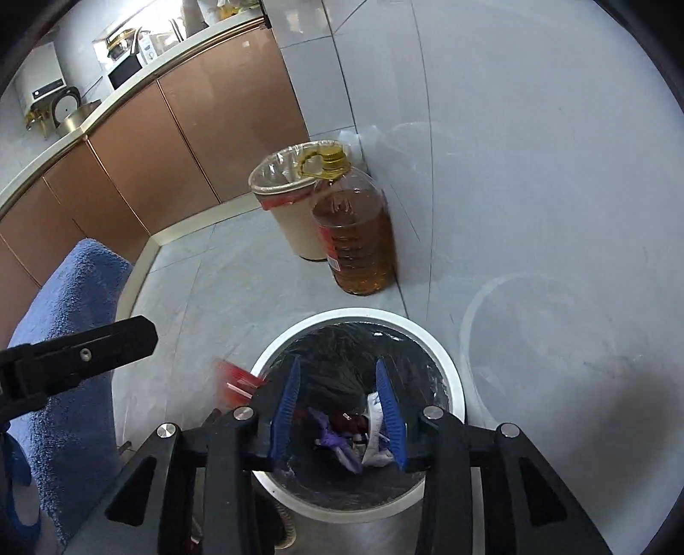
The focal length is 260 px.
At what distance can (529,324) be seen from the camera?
4.27 inches

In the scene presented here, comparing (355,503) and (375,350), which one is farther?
(375,350)

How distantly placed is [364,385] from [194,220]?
1.06 metres

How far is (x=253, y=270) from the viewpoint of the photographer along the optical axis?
0.83 metres

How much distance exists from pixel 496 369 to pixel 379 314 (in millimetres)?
171

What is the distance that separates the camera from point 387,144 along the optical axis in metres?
0.34

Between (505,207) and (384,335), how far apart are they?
0.778 feet

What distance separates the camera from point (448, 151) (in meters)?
0.15

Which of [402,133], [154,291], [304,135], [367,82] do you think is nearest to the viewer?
[402,133]

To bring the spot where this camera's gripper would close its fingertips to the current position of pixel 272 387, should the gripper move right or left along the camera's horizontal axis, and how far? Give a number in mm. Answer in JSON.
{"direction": "left", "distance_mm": 25}

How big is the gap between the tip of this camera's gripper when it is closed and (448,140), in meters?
0.16

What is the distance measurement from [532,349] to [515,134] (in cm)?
10.4

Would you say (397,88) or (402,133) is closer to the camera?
(397,88)

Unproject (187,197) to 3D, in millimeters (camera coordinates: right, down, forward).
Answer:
(-648, -433, 940)

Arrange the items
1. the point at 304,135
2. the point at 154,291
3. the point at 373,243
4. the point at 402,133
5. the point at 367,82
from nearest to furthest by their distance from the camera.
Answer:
1. the point at 402,133
2. the point at 367,82
3. the point at 373,243
4. the point at 304,135
5. the point at 154,291

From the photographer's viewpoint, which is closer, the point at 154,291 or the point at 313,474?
the point at 313,474

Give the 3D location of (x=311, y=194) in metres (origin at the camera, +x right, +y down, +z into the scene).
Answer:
(-0.059, -0.232, 0.555)

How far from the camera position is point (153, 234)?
1.05 meters

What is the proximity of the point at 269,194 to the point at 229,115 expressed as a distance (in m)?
0.48

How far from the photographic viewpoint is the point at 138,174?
0.79 meters

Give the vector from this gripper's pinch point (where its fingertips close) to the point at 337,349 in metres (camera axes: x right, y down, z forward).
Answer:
(-0.002, 0.036, 0.234)

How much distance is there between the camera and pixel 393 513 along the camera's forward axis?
0.18 m

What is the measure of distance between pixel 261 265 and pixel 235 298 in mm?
138

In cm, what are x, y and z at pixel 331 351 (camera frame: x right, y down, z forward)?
(-0.8, 7.5, 36.3)

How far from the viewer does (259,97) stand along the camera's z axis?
0.68 metres

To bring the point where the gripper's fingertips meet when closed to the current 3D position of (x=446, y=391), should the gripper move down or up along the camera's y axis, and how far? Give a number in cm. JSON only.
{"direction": "down", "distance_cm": 6.3}

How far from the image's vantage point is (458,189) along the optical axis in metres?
0.16
